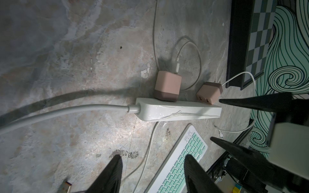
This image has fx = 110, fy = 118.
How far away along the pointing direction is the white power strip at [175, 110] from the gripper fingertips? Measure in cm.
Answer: 9.3cm.
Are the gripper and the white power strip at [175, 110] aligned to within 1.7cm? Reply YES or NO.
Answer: NO.
